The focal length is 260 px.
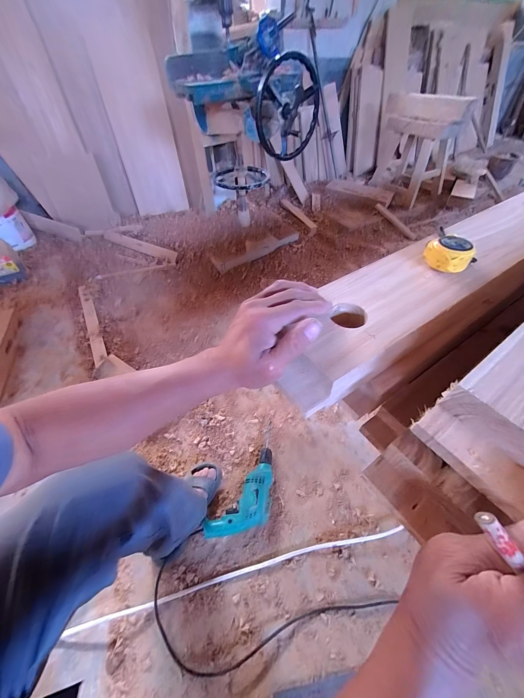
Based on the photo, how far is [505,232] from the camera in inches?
17.18

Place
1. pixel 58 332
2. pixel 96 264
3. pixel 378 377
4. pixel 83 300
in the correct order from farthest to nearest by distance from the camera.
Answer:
pixel 96 264 → pixel 83 300 → pixel 58 332 → pixel 378 377

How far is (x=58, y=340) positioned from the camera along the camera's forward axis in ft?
3.907

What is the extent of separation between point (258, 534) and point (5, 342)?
51.08 inches

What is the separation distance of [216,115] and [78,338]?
1.214 meters

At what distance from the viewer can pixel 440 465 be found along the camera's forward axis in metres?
0.244

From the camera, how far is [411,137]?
1938 millimetres

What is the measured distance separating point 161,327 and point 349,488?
1114 millimetres

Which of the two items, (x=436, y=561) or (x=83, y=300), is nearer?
(x=436, y=561)

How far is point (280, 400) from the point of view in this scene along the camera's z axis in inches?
40.04

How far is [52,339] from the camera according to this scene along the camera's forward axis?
1187 mm

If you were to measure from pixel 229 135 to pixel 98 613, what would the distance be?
73.97 inches

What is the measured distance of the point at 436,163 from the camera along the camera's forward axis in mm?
1958

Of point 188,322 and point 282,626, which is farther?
point 188,322

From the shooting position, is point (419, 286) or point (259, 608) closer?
point (419, 286)

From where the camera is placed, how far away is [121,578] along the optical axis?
684 mm

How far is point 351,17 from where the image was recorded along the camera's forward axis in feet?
5.844

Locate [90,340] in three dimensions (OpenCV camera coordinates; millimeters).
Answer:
(-814, -41, 1232)

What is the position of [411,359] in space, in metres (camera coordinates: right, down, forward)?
(0.198, 0.013, 0.344)

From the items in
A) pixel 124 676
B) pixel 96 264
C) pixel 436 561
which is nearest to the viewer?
pixel 436 561

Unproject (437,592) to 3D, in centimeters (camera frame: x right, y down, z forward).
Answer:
(12.7, 17.6, 18.8)

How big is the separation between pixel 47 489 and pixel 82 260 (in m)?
1.842

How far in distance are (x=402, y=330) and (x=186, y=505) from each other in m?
0.594
